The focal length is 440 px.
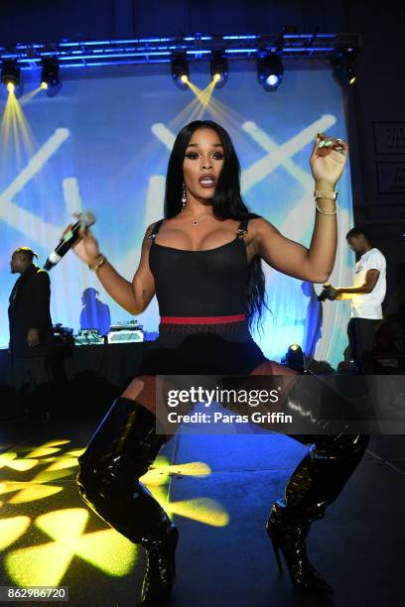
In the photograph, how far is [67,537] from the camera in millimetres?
1906

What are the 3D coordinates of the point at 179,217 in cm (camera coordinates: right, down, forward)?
(-9, -34, 173)

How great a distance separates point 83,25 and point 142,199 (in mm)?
3023

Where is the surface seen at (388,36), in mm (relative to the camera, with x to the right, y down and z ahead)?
(3029, -4354, 7184)

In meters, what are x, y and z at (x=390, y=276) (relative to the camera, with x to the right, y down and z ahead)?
(2.98, -0.43, 6.99)

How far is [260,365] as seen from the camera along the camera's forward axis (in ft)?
4.79

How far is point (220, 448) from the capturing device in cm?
321

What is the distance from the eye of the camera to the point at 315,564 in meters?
1.61

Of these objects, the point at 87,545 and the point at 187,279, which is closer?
the point at 187,279

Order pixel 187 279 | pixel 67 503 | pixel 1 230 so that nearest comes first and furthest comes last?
pixel 187 279, pixel 67 503, pixel 1 230

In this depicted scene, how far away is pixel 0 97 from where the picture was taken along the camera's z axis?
6707 mm

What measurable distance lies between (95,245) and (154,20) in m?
6.80

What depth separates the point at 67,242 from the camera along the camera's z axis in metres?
1.61

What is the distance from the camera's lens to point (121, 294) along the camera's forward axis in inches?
67.8

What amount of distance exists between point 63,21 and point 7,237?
11.7 ft

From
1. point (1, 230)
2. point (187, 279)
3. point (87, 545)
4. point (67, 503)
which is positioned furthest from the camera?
point (1, 230)

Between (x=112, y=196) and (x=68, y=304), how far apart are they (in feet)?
5.73

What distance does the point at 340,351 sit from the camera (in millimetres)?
6762

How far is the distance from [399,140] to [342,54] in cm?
160

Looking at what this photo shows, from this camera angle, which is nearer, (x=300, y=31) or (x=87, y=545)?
(x=87, y=545)

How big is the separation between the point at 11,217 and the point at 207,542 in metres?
6.02

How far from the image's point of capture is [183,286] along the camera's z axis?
151cm
